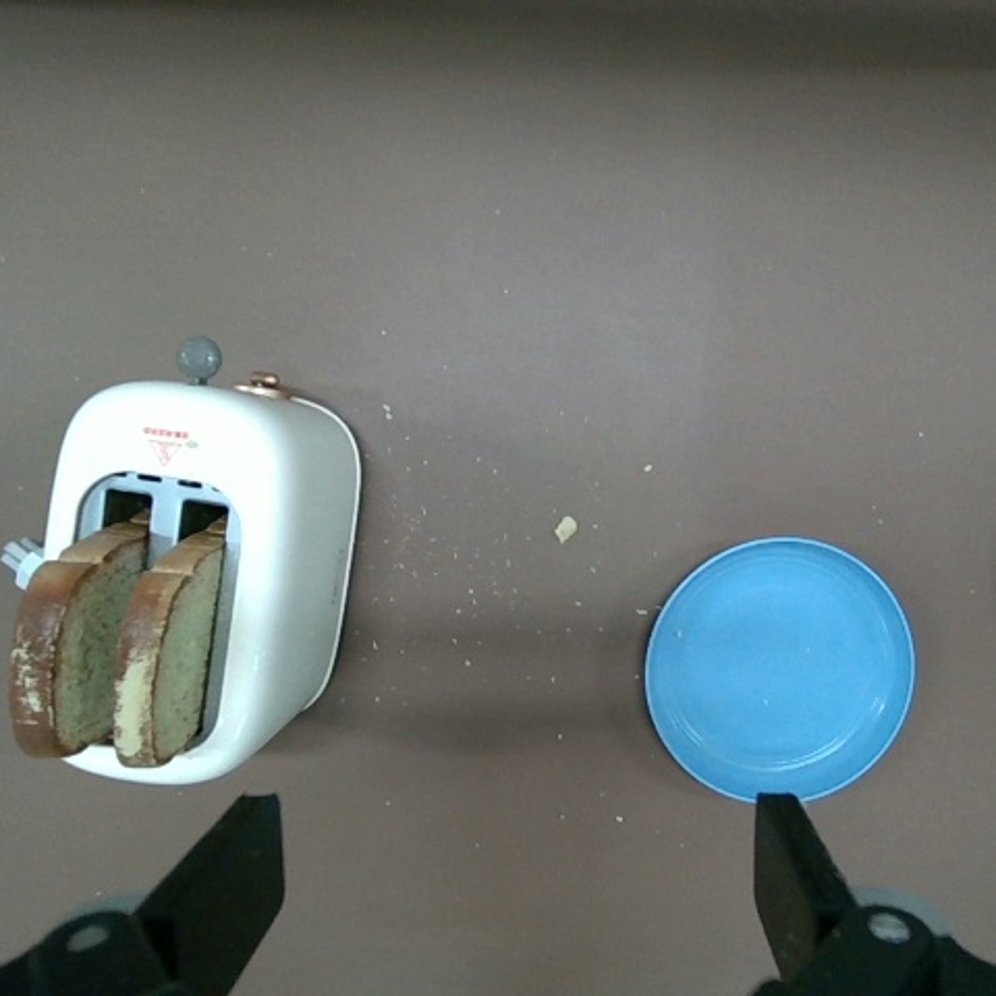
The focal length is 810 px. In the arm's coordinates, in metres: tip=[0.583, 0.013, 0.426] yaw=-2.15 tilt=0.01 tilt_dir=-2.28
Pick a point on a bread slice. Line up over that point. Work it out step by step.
Bread slice: pixel (175, 600)
Where the gripper would land: (553, 538)
Offset right in the picture: about -0.173 m
Offset up in the picture: about 0.003 m
Picture right, in the arm's axes = (cos(yaw), sin(yaw)) = (cos(-2.15), sin(-2.15)) = (-0.547, -0.837)
Picture up, in the arm's axes = (-sin(yaw), cos(yaw)) = (0.837, -0.547)
Move = offset right * picture right + offset up * picture up = -0.173 * (-0.547, -0.837) + 0.003 * (0.837, -0.547) = (0.097, 0.143) m
Goal = tip + move = (0.583, 0.013) + (0.097, 0.143) = (0.680, 0.156) m
Length of the move = sqrt(0.097^2 + 0.143^2) = 0.173 m
Already lined up (within 0.02 m)? 0.173 >= 0.02, so no
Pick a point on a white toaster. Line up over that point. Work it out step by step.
White toaster: pixel (258, 455)
Where the gripper would land: (553, 538)
Offset right in the picture: about -0.155 m
Offset up in the picture: about 0.068 m
Picture right, in the arm's axes = (cos(yaw), sin(yaw)) = (cos(-2.15), sin(-2.15)) = (-0.547, -0.837)
Picture up, in the arm's axes = (-sin(yaw), cos(yaw)) = (0.837, -0.547)
Move = offset right * picture right + offset up * picture up = -0.155 * (-0.547, -0.837) + 0.068 * (0.837, -0.547) = (0.142, 0.093) m
Goal = tip + move = (0.583, 0.013) + (0.142, 0.093) = (0.725, 0.106) m
Length of the move = sqrt(0.142^2 + 0.093^2) = 0.170 m
Already lined up (within 0.02 m)? 0.170 >= 0.02, so no
